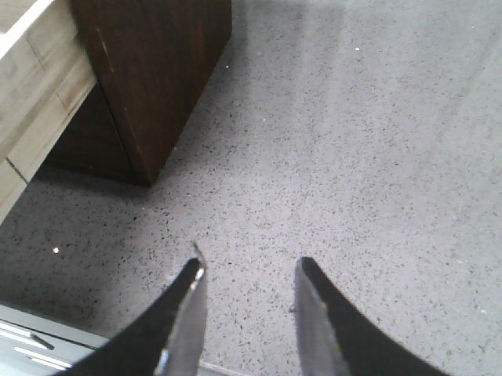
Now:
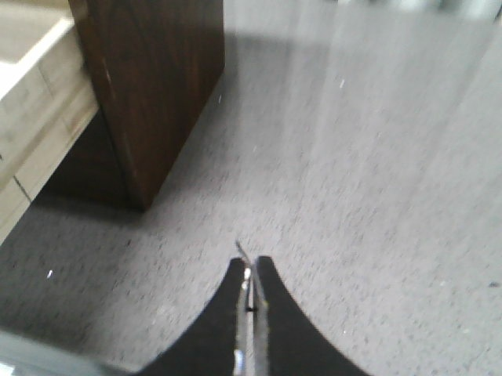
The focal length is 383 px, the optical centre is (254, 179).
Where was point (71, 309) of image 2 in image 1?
[79, 286]
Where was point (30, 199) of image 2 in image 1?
[26, 180]
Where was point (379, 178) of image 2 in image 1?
[395, 151]
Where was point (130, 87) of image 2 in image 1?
[129, 56]
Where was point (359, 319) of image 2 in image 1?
[371, 299]
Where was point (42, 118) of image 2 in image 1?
[35, 93]
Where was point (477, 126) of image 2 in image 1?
out of view
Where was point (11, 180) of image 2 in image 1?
[4, 162]
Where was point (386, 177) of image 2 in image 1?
[403, 149]
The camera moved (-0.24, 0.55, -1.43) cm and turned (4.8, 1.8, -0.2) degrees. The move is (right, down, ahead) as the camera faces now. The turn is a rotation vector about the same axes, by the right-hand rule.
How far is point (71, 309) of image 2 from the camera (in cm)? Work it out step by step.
Same point in image 1: (79, 286)
Lens distortion: small
Without the rotation = (79, 286) rotated by (-4.8, -1.8, 0.2) degrees = (59, 323)
Shift in y = 323 - 309 = 14 px
Pixels from centre = 323 - 179 = 144 px
Depth = (focal length × move down - pixels from centre × move ahead) / shift = (383 × 0.55 - 144 × (-1.43)) / 14 = (210.65 - (-205.92)) / 14 = 416.57 / 14 = 29.8 cm
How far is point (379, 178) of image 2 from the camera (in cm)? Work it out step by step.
Same point in image 1: (395, 151)
Lens distortion: small
Without the rotation = (395, 151) rotated by (-4.8, -1.8, 0.2) degrees = (381, 184)
Shift in y = 184 - 178 = 6 px, too small to triangulate
Estimated depth ≈ 38.1 cm
